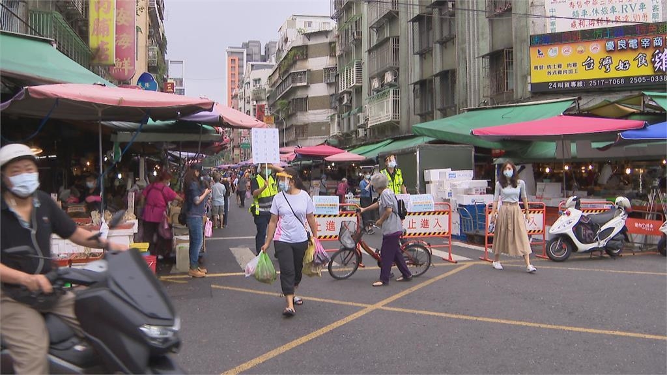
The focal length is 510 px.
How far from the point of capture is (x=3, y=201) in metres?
2.85

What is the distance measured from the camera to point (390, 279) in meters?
8.10

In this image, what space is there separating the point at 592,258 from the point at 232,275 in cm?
688

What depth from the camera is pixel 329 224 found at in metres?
9.35

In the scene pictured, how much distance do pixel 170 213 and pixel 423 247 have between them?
4.69 metres

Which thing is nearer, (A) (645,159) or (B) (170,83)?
(A) (645,159)

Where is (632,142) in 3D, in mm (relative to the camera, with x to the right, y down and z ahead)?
(6535, -976, 11062)

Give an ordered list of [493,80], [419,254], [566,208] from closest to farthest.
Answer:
[419,254]
[566,208]
[493,80]

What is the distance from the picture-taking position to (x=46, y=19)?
41.8 feet

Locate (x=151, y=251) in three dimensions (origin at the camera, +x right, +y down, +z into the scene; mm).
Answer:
(-3159, 1113, 8773)

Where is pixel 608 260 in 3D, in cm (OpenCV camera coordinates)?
(531, 140, 975)

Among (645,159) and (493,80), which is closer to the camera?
(645,159)

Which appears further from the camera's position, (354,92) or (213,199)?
(354,92)

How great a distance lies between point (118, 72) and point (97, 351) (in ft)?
53.0

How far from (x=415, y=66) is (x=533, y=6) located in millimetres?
10453

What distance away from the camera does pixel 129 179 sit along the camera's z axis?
14898 mm

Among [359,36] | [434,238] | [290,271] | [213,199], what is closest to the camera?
[290,271]

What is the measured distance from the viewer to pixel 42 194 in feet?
10.1

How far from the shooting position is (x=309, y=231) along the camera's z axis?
6.52 m

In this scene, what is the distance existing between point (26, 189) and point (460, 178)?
12140 mm

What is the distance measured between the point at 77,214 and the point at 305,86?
47963 mm

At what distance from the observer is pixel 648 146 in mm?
13227

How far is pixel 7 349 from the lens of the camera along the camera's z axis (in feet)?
8.83
